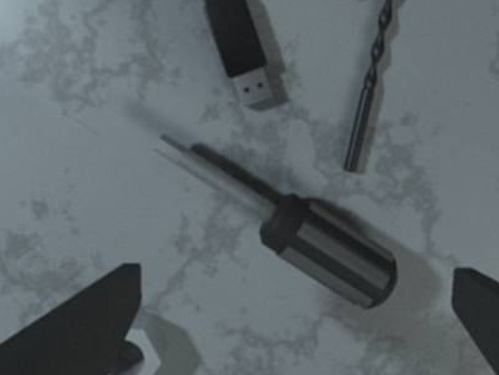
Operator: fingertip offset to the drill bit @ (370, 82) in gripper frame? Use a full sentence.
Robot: For the tool tip to get to the drill bit @ (370, 82), move it 0.030 m right, 0.057 m up and 0.051 m forward.
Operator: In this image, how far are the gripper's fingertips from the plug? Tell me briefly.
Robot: Straight-line range from the fingertips to the plug: 0.088 m.
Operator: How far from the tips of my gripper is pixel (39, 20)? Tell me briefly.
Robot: Distance from the fingertips to pixel (39, 20): 0.136 m.
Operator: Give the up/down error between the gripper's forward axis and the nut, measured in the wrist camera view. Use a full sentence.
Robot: Aligning the fingers with the nut, as seen in the wrist camera, takes a vertical move of 0.056 m down.
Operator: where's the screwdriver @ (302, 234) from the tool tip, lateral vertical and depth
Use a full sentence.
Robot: Your fingertips get to the screwdriver @ (302, 234) if you move the hand 0.003 m right, 0.005 m up and 0.030 m forward.
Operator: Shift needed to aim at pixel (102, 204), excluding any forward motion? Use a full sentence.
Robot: Aligning the claw with pixel (102, 204) in the gripper's frame takes 0.074 m left and 0.009 m up.
